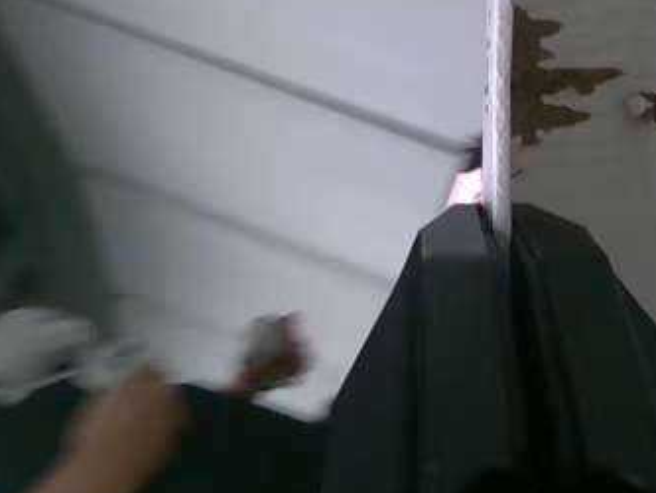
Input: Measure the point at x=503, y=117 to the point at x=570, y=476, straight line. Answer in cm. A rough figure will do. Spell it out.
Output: four centimetres
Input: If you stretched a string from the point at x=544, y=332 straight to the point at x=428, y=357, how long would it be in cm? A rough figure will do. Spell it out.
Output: one centimetre
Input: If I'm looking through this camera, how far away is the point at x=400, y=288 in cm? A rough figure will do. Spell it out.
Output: eight centimetres
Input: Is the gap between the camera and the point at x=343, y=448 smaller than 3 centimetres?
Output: nope
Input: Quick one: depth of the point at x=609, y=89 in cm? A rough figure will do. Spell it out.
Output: eleven centimetres
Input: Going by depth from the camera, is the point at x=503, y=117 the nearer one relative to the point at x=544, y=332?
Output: nope
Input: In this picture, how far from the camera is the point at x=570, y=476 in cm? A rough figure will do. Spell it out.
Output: six centimetres
